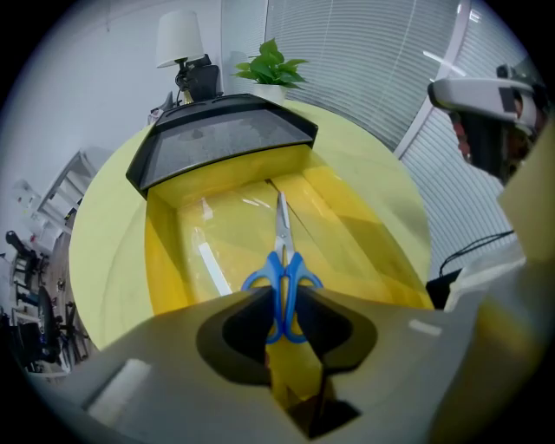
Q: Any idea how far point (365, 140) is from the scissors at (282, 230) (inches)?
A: 17.9 in.
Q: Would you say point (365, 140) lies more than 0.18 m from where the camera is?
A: Yes.
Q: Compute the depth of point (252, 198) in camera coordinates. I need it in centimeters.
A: 15.6 cm.
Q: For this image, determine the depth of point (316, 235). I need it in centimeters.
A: 14.6 cm.
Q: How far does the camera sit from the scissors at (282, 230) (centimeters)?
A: 14.1 cm.
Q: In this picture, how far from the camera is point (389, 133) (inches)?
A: 14.8 in.
